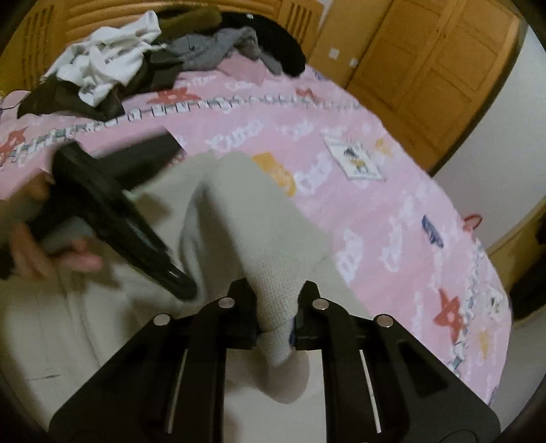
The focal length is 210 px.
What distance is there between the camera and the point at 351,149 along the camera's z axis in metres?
0.608

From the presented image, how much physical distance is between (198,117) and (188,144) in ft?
0.387

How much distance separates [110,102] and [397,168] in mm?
911

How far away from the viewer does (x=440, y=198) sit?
2.211 feet

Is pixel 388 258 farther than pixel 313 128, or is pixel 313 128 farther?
pixel 313 128

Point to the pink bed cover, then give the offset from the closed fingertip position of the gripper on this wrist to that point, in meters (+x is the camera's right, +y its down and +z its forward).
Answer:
(358, 190), offset (0.210, -0.097, 0.361)

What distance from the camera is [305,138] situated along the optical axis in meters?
0.553

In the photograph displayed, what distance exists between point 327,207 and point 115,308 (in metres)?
0.395

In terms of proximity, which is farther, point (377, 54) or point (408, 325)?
point (377, 54)

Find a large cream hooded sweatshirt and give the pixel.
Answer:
[238, 211]

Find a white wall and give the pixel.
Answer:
[504,153]

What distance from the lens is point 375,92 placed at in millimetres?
1316

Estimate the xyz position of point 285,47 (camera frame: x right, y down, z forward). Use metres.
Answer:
(0.059, -0.781, 0.757)

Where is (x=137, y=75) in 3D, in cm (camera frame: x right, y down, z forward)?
(-39.7, -40.8, 41.8)

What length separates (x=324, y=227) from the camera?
14.96 inches

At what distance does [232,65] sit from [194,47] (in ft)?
0.566

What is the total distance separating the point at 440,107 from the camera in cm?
95.9

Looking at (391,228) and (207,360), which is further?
(391,228)

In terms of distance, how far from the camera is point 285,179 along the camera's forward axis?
1.393ft

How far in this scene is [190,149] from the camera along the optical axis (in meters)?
0.392
